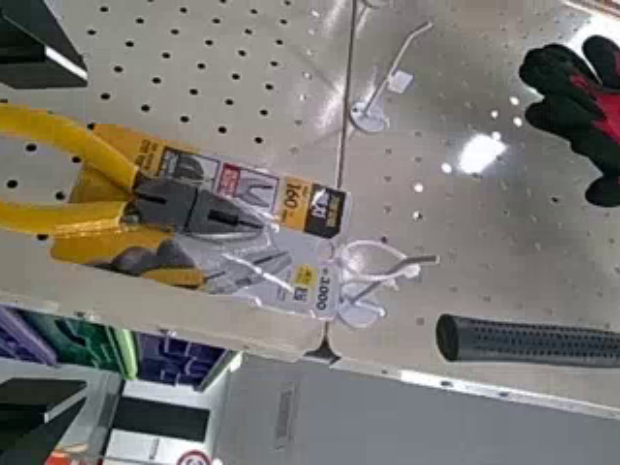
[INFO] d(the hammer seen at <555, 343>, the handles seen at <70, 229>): 25.2 cm
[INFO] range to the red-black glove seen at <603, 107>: 32.7 cm
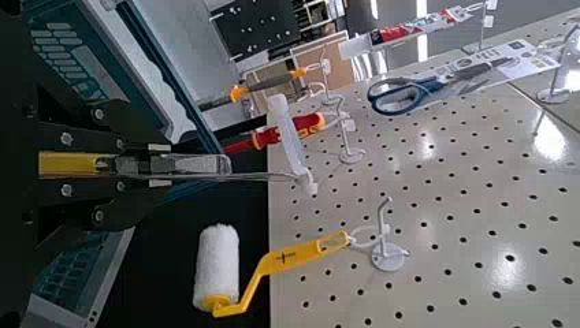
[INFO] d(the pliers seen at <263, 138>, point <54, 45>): 28.0 cm
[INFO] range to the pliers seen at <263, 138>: 40.3 cm
